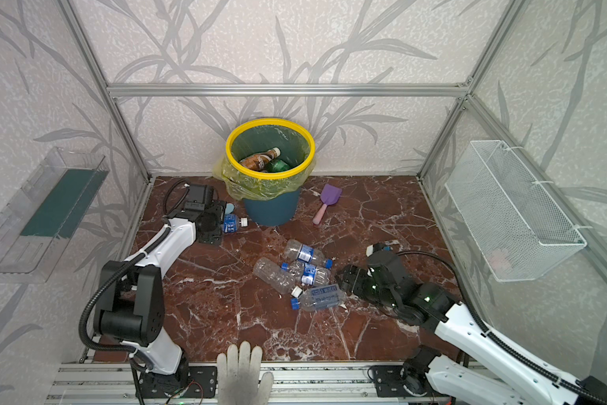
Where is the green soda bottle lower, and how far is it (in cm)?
(273, 166), 102.4 cm
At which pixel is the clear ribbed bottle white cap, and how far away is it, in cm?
(283, 280), 87.7 cm
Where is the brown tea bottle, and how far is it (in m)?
(254, 162), 0.978 m
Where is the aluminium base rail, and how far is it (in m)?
(196, 382), 0.743 m
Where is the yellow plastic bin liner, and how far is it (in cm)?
(246, 189), 88.1 cm
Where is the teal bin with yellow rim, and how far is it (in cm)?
(281, 212), 111.3 cm
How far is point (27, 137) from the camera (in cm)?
68.1
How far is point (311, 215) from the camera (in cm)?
110.5
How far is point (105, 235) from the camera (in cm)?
99.9
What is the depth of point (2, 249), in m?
0.621
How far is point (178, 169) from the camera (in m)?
1.271
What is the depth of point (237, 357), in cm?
79.0
